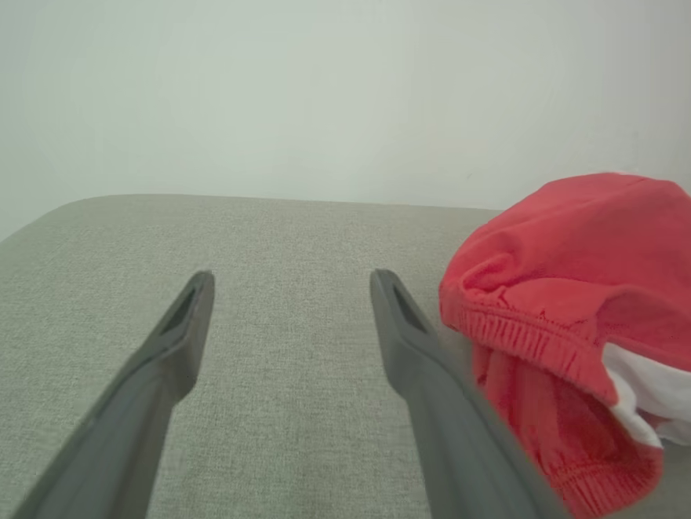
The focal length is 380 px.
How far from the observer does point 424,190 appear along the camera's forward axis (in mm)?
679

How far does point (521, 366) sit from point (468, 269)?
5.3 centimetres

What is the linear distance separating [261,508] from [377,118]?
56.2 centimetres

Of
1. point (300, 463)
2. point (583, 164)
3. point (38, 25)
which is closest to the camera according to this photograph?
point (300, 463)

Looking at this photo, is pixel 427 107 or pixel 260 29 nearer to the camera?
pixel 260 29

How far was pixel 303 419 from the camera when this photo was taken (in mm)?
211

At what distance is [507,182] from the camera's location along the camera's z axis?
2.259ft

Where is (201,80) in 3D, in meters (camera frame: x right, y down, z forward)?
(-0.216, -0.271, 0.555)

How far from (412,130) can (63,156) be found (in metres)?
0.578

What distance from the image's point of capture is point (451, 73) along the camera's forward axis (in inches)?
23.53

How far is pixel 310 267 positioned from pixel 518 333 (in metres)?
0.191

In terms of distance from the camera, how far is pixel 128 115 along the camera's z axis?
0.562 meters

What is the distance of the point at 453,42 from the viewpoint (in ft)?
1.898

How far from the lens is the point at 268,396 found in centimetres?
22.0

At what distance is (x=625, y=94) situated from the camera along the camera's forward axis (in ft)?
2.106

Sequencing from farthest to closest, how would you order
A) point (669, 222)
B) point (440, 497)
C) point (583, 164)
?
point (583, 164) → point (669, 222) → point (440, 497)

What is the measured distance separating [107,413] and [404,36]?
24.60 inches

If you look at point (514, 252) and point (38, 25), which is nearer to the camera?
point (514, 252)

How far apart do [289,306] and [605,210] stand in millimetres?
197

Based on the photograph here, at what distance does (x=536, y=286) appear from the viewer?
19.0 cm

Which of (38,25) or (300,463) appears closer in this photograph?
(300,463)

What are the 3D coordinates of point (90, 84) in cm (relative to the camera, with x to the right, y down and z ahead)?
(-38.9, -27.1, 53.5)

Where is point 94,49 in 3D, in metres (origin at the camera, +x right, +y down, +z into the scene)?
(-0.369, -0.314, 0.515)
